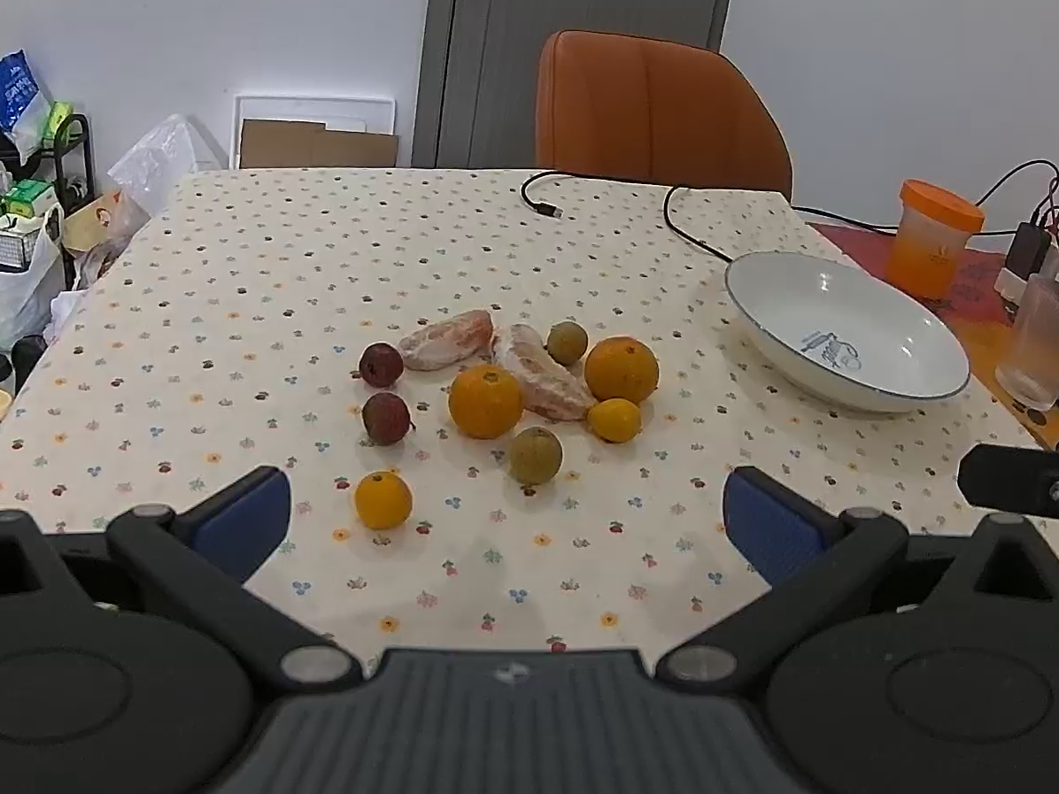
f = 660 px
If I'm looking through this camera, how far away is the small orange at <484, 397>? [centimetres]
32.8 cm
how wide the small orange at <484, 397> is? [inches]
1.5 in
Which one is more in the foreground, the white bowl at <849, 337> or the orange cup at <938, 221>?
the white bowl
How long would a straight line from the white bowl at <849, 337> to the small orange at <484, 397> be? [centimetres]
32.9 cm
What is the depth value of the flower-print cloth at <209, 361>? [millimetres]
359 mm
